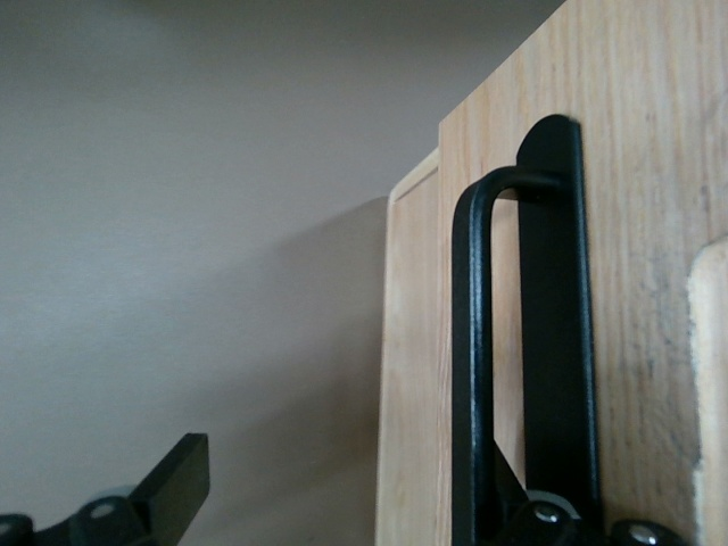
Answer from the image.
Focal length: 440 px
Taken left-right from the claw, the thin black bar handle located at x=472, y=342 is located 1.6 inches right.
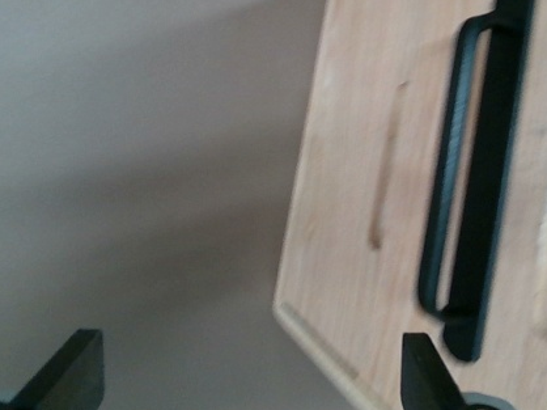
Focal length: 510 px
Taken left-right from the claw, the handle located at x=467, y=169 is located 4.1 inches right.
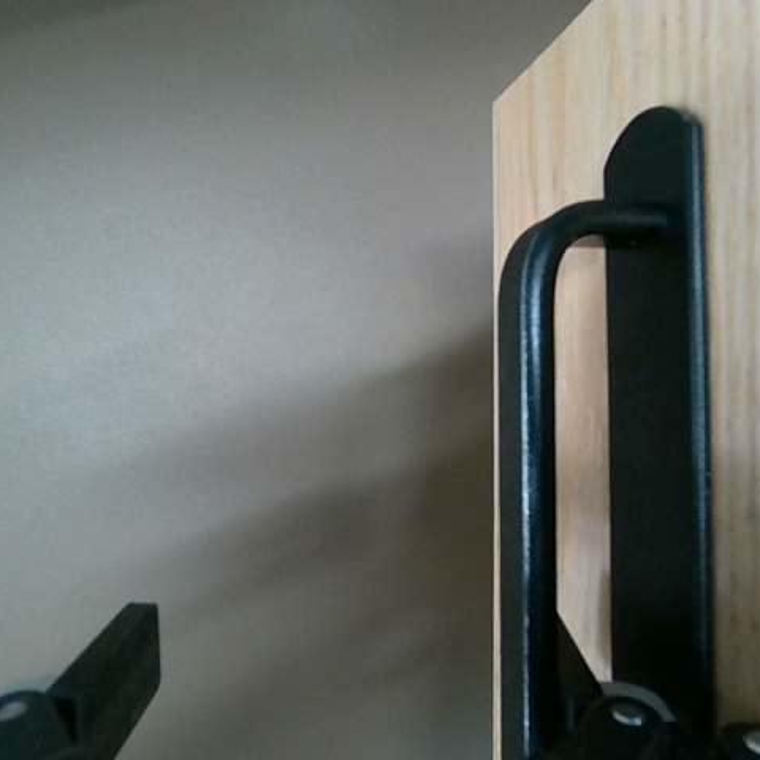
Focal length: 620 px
Taken left-right from the claw, the black bar handle located at x=526, y=491 is located 1.5 inches right.
